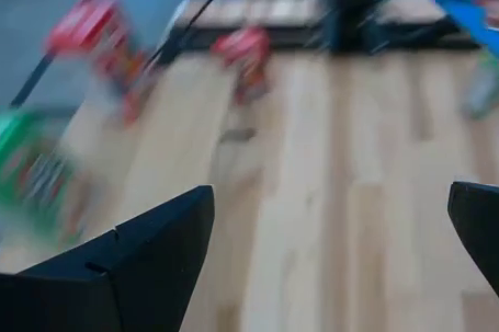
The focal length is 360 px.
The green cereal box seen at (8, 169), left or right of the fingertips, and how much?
Left 230 millimeters
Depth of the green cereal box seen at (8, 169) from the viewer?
Approximately 265 millimeters
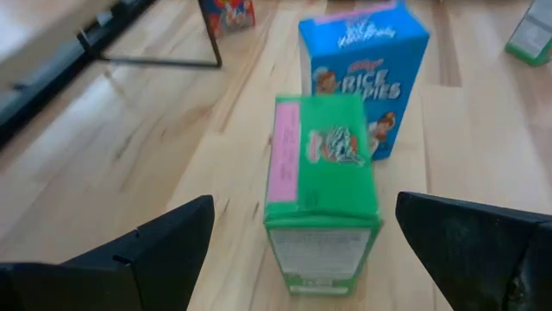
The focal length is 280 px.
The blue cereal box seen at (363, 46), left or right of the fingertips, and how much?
Right 39 millimeters
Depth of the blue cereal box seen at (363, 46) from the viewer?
Approximately 163 millimeters
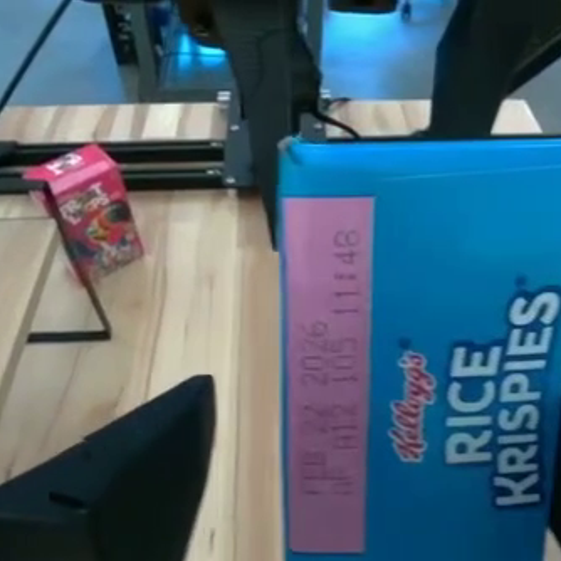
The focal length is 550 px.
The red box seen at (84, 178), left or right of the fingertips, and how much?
Left 203 millimeters
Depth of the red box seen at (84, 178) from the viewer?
Approximately 471 millimeters
